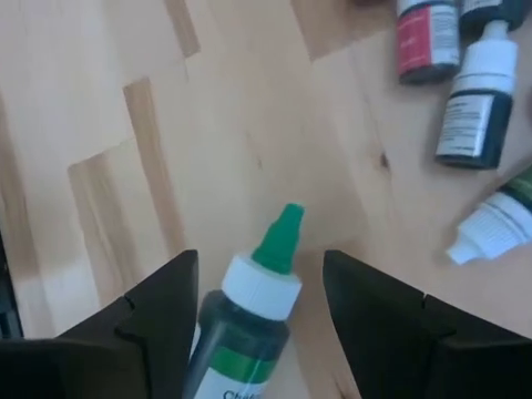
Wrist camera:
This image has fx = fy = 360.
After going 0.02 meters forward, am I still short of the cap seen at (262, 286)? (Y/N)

N

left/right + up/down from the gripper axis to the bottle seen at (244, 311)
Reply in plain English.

To line the gripper up with the bottle seen at (244, 311) in its own frame, it should move 5 millimeters to the left and 23 millimeters down.

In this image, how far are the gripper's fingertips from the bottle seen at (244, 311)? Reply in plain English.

From the end effector fingertips to the bottle seen at (244, 311) it is 24 millimeters.

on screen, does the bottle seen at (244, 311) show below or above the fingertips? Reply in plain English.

The bottle seen at (244, 311) appears below the fingertips in the photo.

